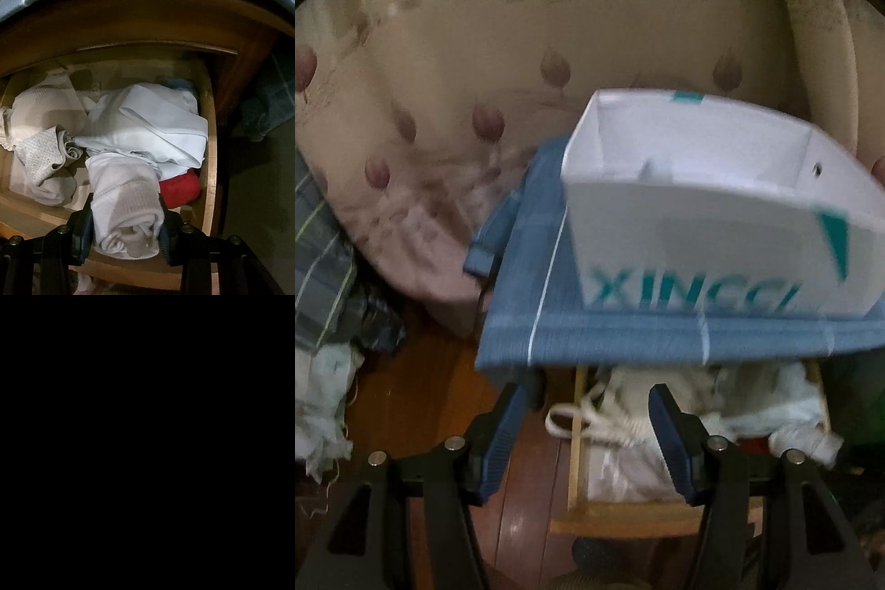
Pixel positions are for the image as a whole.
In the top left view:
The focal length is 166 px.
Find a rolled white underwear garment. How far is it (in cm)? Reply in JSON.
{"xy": [126, 188], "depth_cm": 10.6}
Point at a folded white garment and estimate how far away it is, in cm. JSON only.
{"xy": [148, 126], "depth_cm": 16.3}
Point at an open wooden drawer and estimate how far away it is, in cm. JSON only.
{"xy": [211, 134], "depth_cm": 16.2}
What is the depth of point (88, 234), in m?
0.085
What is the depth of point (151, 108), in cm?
16.6
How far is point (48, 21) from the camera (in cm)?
8.7
